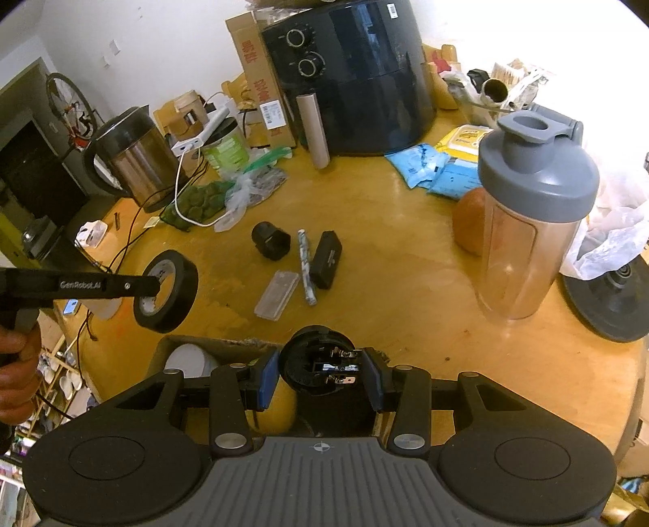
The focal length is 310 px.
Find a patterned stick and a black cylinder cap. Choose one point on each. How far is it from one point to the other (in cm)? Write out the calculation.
Patterned stick: at (306, 268), depth ≈ 37.0 cm
Black cylinder cap: at (271, 241), depth ≈ 39.0 cm
Difference in the image plane ≈ 5.9 cm
Depth difference = 39.0 - 37.0 = 2.0 cm
Total distance = sqrt(difference in the image plane^2 + depth difference^2) = sqrt(5.9^2 + 2.0^2) = 6.2 cm
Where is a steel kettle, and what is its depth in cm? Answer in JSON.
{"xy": [134, 162], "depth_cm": 58.9}
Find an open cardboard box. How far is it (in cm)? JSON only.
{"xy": [219, 348], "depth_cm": 27.2}
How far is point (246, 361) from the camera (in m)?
0.28
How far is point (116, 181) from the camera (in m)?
0.62
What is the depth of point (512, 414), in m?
0.06
